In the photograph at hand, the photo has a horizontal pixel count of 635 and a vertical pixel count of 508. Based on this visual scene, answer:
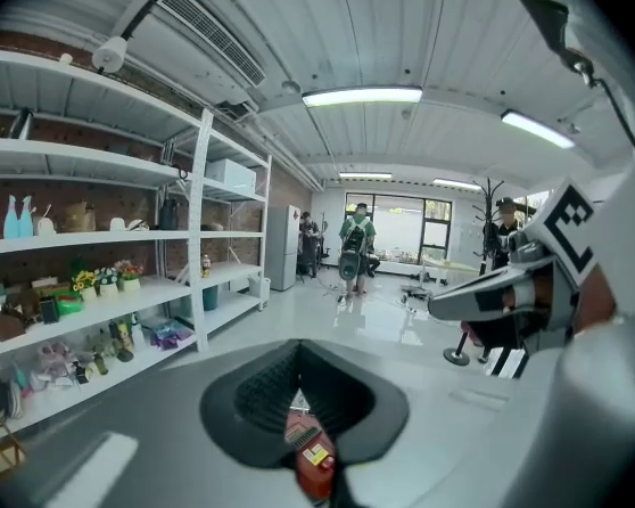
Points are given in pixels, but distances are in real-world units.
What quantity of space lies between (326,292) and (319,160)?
281.4 centimetres

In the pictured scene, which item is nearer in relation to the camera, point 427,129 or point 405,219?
point 427,129

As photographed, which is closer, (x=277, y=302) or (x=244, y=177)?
(x=244, y=177)

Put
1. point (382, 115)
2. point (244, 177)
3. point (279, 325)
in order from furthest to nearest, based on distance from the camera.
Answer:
point (382, 115) → point (279, 325) → point (244, 177)

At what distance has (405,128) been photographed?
7.293 feet

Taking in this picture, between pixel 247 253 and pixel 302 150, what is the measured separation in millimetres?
2474

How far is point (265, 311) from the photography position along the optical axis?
205.9 centimetres

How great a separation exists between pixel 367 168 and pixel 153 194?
428.8cm

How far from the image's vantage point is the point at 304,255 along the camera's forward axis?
3920mm

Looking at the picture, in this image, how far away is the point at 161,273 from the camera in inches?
47.95

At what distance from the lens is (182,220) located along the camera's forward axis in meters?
1.46

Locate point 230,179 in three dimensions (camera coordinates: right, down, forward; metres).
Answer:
(-0.767, -0.679, 1.364)

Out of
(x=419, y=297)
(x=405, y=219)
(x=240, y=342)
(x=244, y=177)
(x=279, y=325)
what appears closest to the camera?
(x=240, y=342)

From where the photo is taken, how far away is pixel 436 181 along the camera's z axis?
3.34 m

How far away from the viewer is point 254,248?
109.49 inches

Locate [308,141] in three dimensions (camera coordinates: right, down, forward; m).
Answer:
(-0.129, -2.151, 2.984)

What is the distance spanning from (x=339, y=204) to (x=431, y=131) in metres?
3.37

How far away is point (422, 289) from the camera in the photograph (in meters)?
3.26

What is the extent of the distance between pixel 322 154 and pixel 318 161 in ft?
0.59

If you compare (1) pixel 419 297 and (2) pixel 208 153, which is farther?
(1) pixel 419 297

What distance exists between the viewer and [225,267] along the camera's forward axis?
1774 millimetres

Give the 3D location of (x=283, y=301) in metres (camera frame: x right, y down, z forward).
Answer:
(-0.497, 0.709, 2.480)

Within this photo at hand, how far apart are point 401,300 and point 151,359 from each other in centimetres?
347.2
